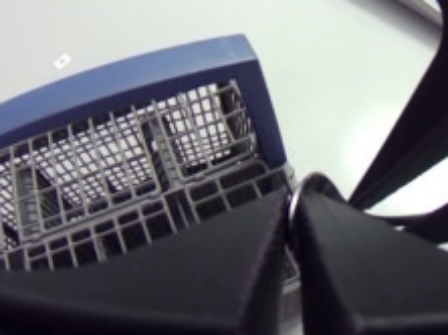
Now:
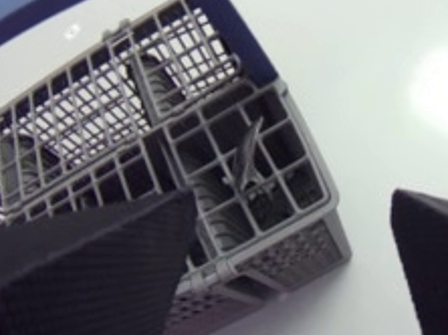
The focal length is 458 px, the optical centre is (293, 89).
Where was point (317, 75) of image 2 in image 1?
[293, 147]
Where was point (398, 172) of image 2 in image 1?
hidden
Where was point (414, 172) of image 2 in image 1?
hidden
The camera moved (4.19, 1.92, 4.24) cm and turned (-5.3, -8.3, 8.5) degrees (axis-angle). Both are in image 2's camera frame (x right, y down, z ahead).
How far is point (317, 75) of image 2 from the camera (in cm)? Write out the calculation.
Match in image 1: (293, 147)
Lens distortion: small
Corrected for the turn = (293, 147) rotated by (5.3, 8.3, -8.5) degrees = (365, 99)
Parallax in x = 365 - 317 = 48 px
Pixels from centre = 365 - 293 = 72 px
Depth = (focal length * move right - pixels from centre * move ahead) / parallax = (458 * 4.19 - 72 * 4.24) / 48 = (1919.02 - 305.28) / 48 = 1613.74 / 48 = 33.6 cm
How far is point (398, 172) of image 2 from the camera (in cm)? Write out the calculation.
Match in image 1: hidden, so can't triangulate
Depth ≈ 29.1 cm
